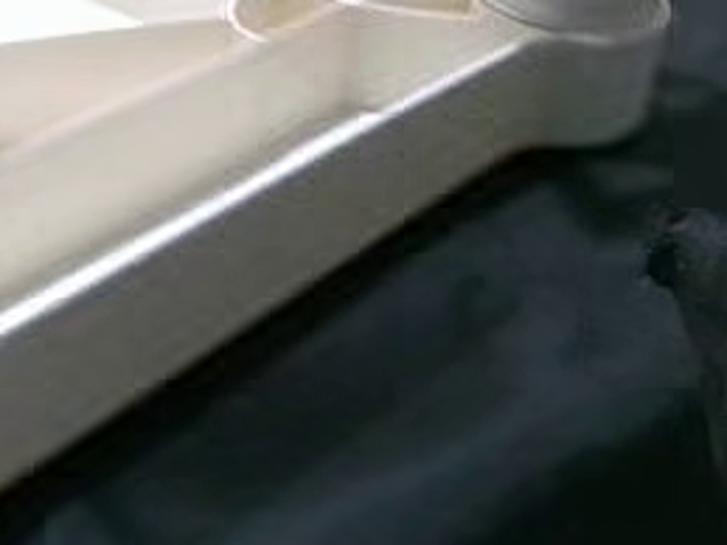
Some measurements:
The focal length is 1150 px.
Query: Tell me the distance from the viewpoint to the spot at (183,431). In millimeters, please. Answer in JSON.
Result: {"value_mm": 221}
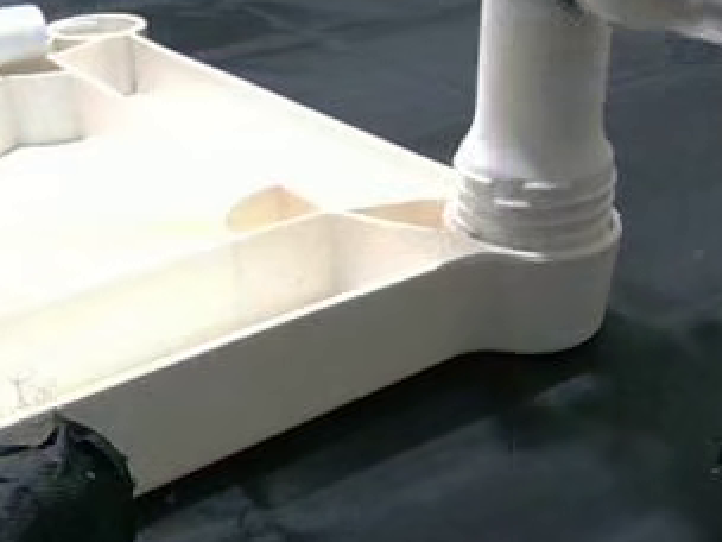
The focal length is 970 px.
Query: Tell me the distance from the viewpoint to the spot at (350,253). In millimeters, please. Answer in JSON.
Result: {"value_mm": 281}
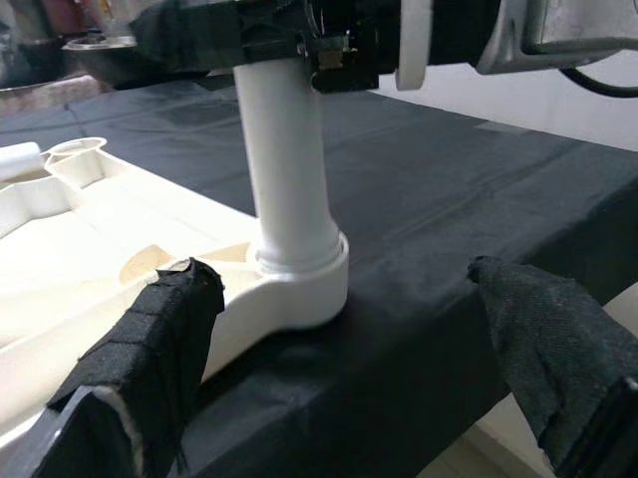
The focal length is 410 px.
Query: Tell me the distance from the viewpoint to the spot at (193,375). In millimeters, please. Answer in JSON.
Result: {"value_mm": 84}
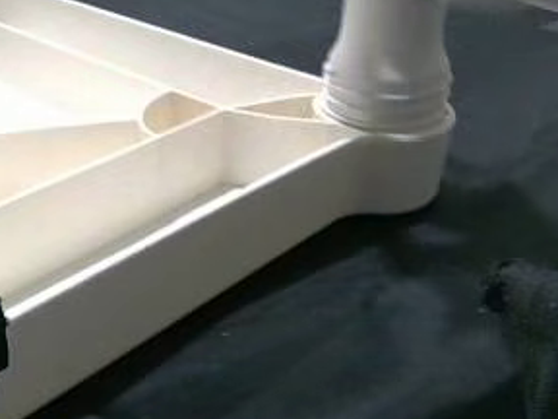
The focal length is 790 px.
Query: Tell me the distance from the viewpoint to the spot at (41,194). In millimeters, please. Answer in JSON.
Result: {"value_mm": 237}
